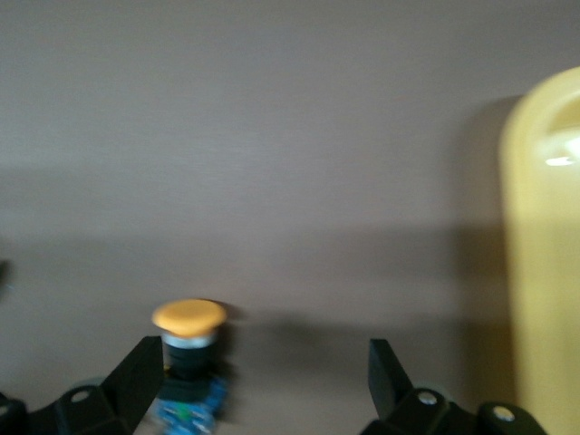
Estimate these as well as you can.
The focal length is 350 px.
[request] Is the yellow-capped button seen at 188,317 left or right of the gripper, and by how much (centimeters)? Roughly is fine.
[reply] Looks like 5 centimeters left.
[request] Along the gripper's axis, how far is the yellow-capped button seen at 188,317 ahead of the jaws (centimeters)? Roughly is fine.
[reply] 4 centimeters from the fingertips.
